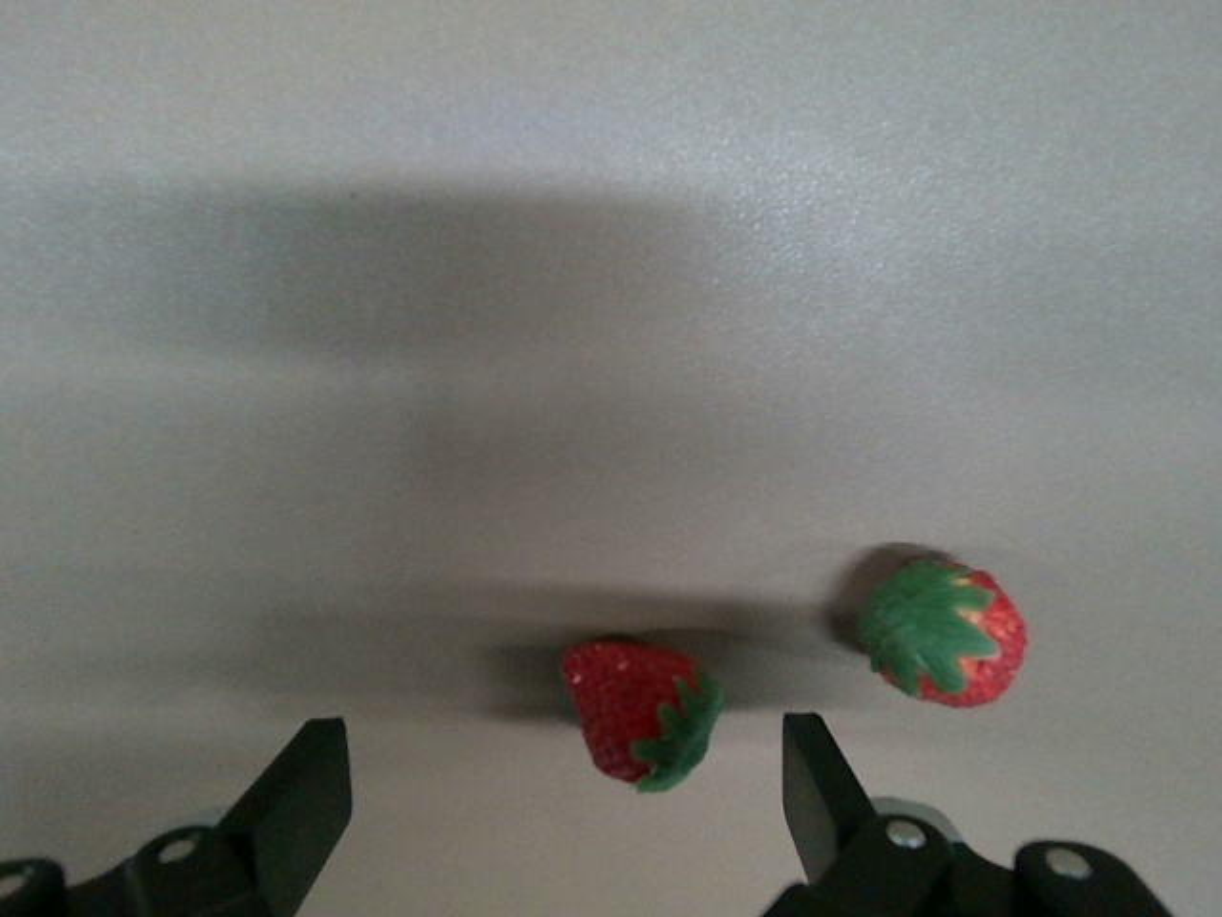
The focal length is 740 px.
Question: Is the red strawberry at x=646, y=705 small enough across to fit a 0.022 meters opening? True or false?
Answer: False

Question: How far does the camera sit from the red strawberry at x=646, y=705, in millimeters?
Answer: Approx. 157 millimeters

